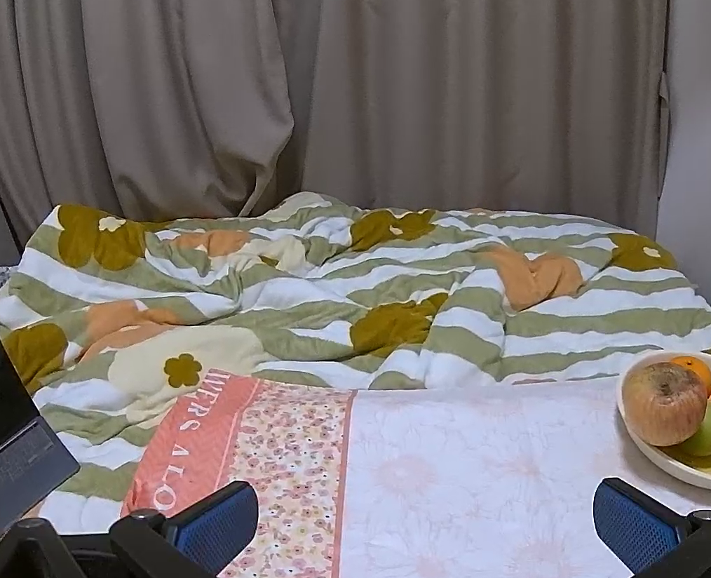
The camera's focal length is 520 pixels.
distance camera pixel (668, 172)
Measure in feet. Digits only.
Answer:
4.4
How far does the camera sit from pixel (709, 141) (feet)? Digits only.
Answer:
3.6
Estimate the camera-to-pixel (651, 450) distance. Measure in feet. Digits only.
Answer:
1.2
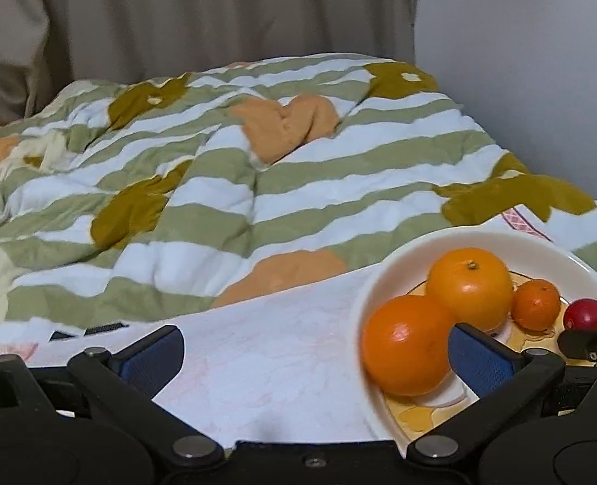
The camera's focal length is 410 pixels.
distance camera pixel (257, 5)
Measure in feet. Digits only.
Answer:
3.7
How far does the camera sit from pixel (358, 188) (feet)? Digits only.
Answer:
2.2
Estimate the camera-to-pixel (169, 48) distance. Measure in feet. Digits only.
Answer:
3.8
